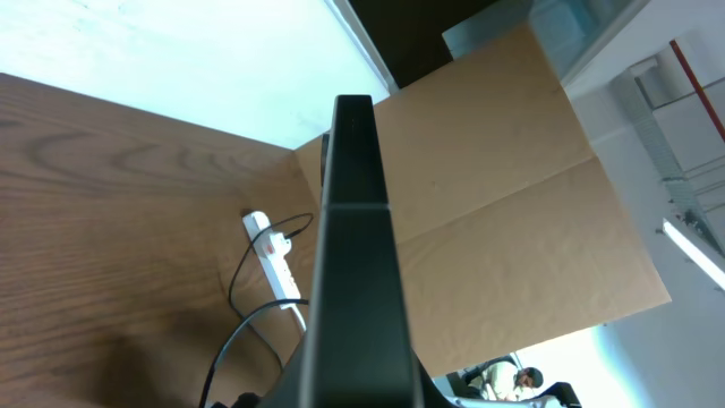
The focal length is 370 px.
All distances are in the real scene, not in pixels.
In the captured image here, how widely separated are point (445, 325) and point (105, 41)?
0.969m

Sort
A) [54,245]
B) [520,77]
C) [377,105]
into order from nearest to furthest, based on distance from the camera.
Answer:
[54,245] → [520,77] → [377,105]

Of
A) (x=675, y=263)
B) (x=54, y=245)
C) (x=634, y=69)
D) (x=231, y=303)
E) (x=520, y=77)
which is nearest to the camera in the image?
(x=54, y=245)

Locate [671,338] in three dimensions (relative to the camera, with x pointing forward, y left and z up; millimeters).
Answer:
(2933, -2462, -1076)

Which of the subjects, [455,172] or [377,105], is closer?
[455,172]

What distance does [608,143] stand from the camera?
3.038 meters

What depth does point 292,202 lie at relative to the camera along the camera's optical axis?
1.037 meters

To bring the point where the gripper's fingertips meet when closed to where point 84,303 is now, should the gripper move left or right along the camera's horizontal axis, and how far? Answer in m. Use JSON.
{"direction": "left", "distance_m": 0.308}

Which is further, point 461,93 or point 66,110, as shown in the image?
point 461,93

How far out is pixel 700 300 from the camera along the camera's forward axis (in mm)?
2882

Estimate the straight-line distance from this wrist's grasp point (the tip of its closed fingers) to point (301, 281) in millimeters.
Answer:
823

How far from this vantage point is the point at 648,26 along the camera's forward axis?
5.958 ft

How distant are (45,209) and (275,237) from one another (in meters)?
0.383

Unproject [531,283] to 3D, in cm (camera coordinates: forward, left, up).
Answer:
(97.4, -44.2, -21.0)

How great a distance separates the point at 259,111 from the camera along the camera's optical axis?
82.9 cm

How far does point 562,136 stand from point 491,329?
547mm

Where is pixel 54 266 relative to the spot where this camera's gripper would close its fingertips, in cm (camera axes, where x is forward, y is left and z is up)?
(29.4, 33.1, -3.3)

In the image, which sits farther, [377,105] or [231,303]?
[377,105]

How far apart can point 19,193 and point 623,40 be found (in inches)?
94.64

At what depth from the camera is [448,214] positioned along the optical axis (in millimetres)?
1028

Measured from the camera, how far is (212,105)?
0.713 metres

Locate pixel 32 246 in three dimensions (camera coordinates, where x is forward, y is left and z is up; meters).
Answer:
(0.377, 0.345, -0.043)

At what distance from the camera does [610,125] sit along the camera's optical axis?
9.943ft

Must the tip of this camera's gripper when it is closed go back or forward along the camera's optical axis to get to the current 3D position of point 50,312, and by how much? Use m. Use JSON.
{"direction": "forward", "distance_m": 0.272}

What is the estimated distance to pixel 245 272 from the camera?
69.4cm

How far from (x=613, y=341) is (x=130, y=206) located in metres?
3.658

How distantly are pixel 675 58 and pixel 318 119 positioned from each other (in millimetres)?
2984
